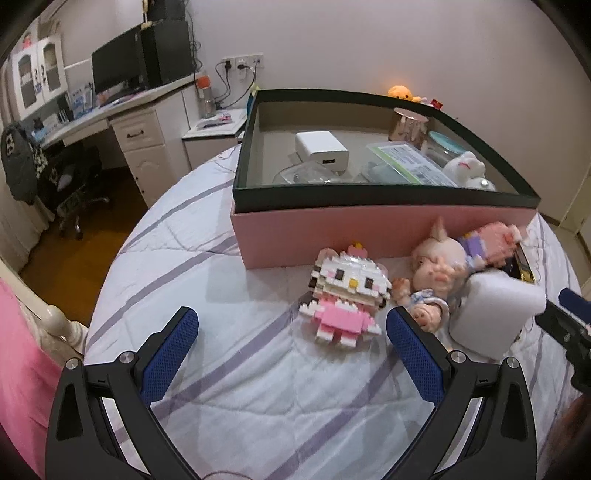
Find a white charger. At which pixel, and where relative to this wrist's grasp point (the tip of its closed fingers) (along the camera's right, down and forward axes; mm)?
(321, 151), offset (29, -116, 59)

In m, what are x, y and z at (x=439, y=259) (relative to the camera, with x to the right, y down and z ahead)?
(0.081, 0.009, 0.104)

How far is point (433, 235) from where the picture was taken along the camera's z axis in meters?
0.12

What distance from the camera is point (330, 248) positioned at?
13.1 cm

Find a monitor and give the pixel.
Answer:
(115, 70)

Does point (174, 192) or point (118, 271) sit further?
point (174, 192)

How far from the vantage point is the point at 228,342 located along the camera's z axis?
0.11m

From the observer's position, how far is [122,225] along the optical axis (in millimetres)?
1183

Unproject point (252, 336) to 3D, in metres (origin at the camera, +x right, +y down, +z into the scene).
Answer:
(-0.019, 0.049, 0.111)

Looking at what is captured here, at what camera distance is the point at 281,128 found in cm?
27.6

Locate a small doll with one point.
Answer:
(432, 273)

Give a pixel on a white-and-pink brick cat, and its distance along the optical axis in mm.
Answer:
(344, 292), 107 mm

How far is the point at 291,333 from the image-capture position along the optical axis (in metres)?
0.11

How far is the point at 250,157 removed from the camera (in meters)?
0.16

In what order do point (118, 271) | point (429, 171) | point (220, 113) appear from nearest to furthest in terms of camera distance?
point (118, 271) → point (429, 171) → point (220, 113)

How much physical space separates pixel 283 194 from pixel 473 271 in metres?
0.11

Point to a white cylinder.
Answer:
(499, 314)

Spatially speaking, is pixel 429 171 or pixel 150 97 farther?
pixel 150 97

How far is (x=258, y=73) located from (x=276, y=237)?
1316mm

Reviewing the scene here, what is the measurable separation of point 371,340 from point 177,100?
120.9 cm

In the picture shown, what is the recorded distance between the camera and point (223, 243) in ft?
0.50

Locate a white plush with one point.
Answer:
(465, 170)

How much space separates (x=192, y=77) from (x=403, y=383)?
1405mm
